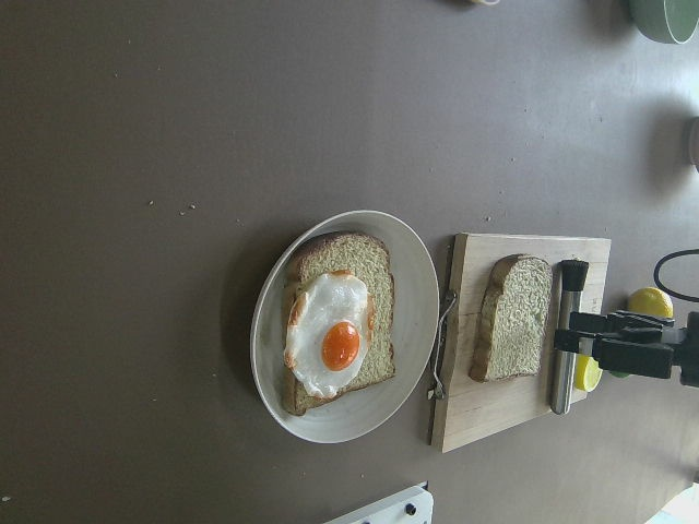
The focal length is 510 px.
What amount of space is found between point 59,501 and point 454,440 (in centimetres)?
38.6

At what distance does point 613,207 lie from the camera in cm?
74.8

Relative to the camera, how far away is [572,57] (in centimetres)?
61.8

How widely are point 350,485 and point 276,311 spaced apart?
0.203 m

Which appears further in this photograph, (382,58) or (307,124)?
(382,58)

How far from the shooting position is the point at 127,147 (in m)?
0.315

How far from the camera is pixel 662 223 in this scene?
0.874 metres

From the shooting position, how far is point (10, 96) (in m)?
0.274

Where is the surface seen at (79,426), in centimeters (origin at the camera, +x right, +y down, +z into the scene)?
(-17.2, 10.3, 32.3)

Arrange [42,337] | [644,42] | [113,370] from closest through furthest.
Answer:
1. [42,337]
2. [113,370]
3. [644,42]

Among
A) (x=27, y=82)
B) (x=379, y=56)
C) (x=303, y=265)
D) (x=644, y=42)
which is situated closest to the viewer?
(x=27, y=82)

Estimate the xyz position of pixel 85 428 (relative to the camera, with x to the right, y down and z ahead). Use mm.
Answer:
(-170, 105, 325)

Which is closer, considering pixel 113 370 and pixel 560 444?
pixel 113 370

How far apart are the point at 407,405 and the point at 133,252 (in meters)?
0.318

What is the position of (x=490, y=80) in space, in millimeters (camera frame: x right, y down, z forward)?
(146, -192, 526)

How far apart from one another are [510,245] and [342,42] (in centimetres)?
29.5

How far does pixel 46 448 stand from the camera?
0.312 m

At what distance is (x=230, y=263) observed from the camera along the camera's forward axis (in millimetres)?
371

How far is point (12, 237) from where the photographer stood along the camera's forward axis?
284 mm

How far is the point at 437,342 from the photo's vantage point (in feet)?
1.737

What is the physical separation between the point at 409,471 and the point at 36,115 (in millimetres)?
463

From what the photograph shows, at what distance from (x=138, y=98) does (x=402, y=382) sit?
12.79 inches

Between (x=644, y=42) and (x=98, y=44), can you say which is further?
(x=644, y=42)
